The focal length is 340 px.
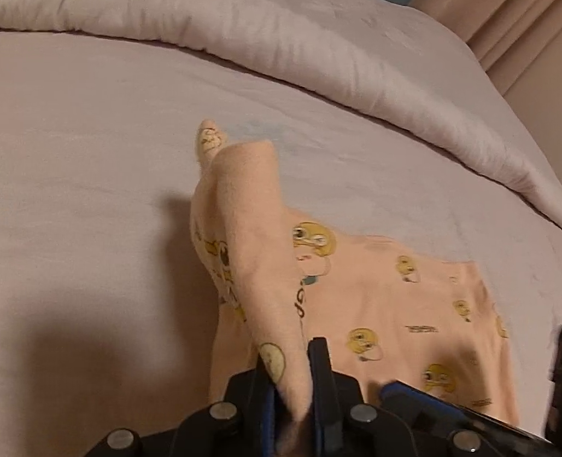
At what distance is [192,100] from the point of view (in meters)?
0.30

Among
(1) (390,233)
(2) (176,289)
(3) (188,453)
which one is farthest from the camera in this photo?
(1) (390,233)

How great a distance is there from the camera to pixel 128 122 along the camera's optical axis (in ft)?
0.82

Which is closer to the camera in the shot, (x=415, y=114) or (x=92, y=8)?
(x=92, y=8)

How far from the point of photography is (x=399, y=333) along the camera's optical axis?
0.718 ft

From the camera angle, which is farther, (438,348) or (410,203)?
(410,203)

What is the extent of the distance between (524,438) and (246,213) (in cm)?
14.6

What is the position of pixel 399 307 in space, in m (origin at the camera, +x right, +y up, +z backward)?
(0.089, -0.058, -0.235)

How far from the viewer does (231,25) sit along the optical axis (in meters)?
0.32

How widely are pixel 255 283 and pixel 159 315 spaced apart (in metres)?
0.10

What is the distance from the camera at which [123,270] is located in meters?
0.18

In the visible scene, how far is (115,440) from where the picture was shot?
2.39 inches

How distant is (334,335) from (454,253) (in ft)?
0.72

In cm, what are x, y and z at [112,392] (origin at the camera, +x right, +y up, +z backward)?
(-8.7, -8.0, -14.1)

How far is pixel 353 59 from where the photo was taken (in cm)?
37.0

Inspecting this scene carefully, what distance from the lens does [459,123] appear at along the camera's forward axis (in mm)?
444

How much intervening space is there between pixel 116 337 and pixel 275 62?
32.5 centimetres
